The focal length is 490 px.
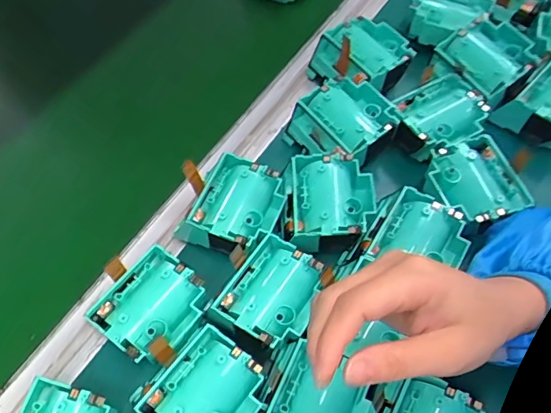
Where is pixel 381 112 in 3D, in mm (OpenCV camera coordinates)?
(91, -80, 434)

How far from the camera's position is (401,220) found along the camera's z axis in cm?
39.0

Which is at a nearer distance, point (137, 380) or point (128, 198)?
point (137, 380)

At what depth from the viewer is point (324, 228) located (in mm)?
378

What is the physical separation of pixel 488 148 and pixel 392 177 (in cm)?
8.1

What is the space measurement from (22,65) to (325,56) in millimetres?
404

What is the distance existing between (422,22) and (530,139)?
153 millimetres

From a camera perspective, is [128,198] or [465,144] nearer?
[465,144]

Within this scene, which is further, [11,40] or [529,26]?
[11,40]

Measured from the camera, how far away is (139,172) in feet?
2.450

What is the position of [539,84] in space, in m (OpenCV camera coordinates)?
(0.238, -0.109, 0.466)

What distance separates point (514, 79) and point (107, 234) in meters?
0.611

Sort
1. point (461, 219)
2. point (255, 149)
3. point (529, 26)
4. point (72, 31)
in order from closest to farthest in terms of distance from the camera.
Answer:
point (461, 219) < point (255, 149) < point (529, 26) < point (72, 31)

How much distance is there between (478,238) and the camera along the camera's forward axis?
407mm

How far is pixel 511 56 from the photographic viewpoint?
461 millimetres

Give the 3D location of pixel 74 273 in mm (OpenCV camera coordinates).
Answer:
(-332, 110, 796)

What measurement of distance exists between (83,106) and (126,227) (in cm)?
20.9

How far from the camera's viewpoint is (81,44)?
2.012ft

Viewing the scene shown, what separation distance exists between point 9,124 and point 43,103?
67 mm

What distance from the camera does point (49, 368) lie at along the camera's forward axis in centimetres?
35.6

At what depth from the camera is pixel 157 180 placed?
2.487 ft

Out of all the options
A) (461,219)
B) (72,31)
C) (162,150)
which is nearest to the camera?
(461,219)

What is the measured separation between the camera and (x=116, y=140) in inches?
28.07
